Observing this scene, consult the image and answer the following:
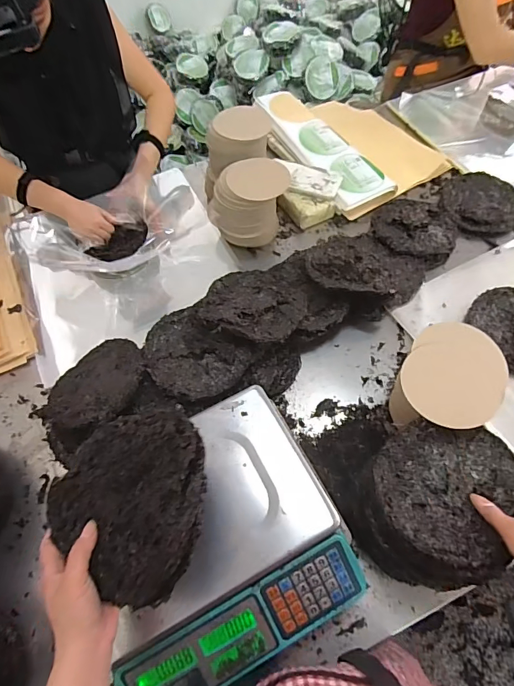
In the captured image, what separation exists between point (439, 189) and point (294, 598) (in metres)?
0.982

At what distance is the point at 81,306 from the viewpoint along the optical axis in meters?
0.945

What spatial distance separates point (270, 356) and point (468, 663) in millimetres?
1044

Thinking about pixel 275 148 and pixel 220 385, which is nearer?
pixel 220 385

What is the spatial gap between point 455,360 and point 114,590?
0.530 metres

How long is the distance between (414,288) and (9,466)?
2.825 feet

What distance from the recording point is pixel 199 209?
3.699 ft

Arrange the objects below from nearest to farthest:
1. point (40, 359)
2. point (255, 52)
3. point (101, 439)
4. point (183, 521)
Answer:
point (183, 521) → point (101, 439) → point (40, 359) → point (255, 52)

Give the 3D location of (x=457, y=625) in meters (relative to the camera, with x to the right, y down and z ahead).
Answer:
(0.560, 0.791, 1.124)

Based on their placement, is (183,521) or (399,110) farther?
(399,110)

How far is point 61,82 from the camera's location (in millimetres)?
892

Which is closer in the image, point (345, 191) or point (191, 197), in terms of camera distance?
point (345, 191)

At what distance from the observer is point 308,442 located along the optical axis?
28.83 inches

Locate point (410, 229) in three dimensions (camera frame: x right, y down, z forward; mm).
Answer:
(351, -258, 916)

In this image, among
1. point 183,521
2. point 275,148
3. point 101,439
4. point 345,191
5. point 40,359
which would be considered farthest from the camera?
point 275,148

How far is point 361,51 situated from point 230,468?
6.614 ft

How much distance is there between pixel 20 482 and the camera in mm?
708

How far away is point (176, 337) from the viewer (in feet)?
2.535

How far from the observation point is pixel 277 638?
1.671 feet

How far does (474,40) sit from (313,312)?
94.2 cm

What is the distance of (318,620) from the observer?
521 millimetres

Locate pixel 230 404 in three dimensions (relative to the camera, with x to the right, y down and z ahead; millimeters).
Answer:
(-40, 92, 599)

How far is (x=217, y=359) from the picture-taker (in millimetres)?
753
